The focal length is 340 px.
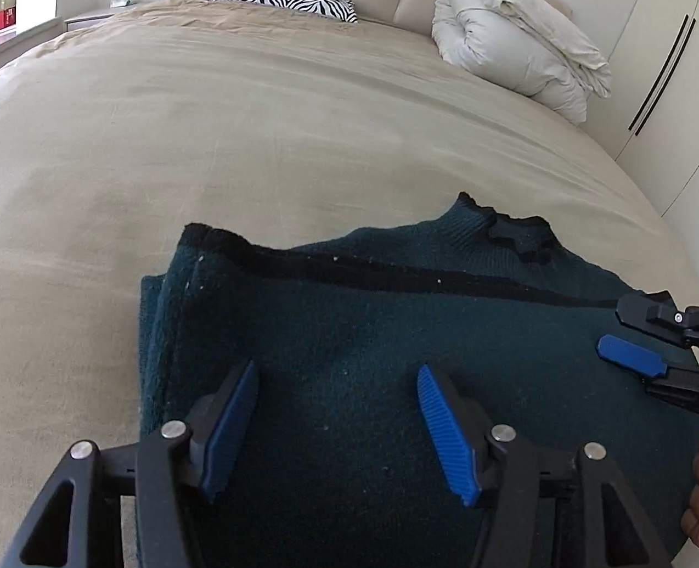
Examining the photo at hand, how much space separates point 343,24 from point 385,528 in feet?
4.16

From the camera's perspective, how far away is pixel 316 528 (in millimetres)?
81

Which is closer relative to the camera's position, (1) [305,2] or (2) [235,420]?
(2) [235,420]

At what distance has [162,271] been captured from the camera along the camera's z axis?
0.13 metres

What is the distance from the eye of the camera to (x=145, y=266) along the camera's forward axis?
0.13m

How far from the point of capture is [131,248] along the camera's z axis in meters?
0.13

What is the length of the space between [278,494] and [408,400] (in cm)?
5.6

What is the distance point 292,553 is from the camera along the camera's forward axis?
0.07 m

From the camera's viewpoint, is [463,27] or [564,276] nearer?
[564,276]

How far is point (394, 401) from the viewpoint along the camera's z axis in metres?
0.11

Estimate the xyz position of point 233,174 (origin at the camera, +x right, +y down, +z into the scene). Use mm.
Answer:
(-68, -64, 181)

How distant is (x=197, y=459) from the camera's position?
6.4cm

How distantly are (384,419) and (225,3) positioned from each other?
1249mm

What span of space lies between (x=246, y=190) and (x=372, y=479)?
6.07 inches

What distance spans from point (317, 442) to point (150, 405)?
0.179ft

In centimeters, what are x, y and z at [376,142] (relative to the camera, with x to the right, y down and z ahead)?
(2.3, -11.8, 26.3)

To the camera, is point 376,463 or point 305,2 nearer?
point 376,463

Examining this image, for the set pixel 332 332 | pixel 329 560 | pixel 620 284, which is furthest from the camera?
pixel 620 284

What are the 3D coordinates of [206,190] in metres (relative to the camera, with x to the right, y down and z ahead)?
(-0.078, -0.051, 0.166)

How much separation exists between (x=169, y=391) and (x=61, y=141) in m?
0.21

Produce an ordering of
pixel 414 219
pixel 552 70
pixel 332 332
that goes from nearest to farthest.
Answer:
pixel 332 332
pixel 414 219
pixel 552 70

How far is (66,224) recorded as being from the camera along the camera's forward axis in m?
0.12

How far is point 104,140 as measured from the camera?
16.8 centimetres
